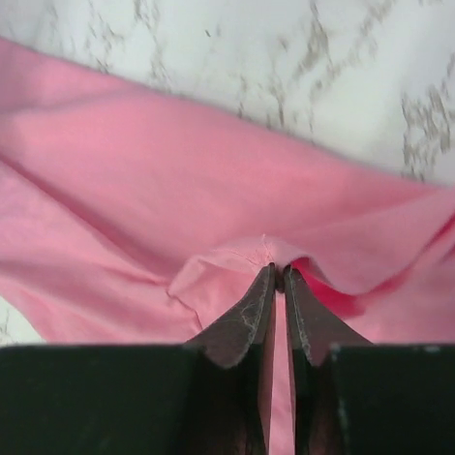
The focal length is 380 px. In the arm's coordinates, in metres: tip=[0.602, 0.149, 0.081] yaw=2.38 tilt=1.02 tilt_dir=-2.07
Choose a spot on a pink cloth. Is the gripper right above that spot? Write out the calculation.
Pink cloth: at (135, 205)
Going straight down, the gripper lands at: (319, 272)
Offset right in the image ≈ -0.131 m
Offset up in the image ≈ 0.044 m
Image right, in the arm's axes = (cos(yaw), sin(yaw)) = (cos(2.38), sin(2.38)) = (-0.724, 0.690)
Image up, in the arm's axes = (-sin(yaw), cos(yaw)) = (-0.690, -0.724)
Move = offset right × image right + offset up × image up = -0.131 × (-0.724, 0.690) + 0.044 × (-0.690, -0.724) = (0.064, -0.122) m
Goal = tip + move = (0.602, 0.149) + (0.064, -0.122) = (0.666, 0.027) m
Length of the move = √(0.064² + (-0.122)²) = 0.138 m
Lined up (within 0.02 m)? 0.138 ≥ 0.02, so no
